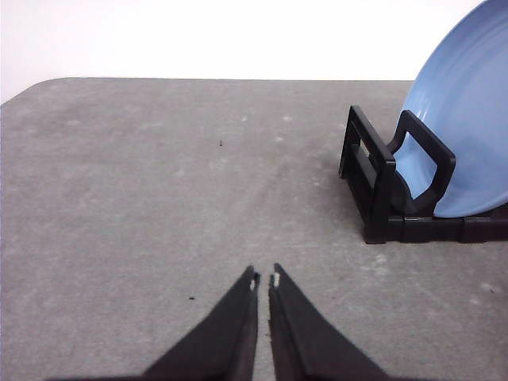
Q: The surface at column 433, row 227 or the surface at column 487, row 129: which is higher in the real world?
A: The surface at column 487, row 129
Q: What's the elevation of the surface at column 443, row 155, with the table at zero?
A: 7.4 cm
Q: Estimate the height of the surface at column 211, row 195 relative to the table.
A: 0.0 cm
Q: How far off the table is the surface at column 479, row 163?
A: 5.5 cm
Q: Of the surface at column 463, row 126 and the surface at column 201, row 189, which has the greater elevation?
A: The surface at column 463, row 126
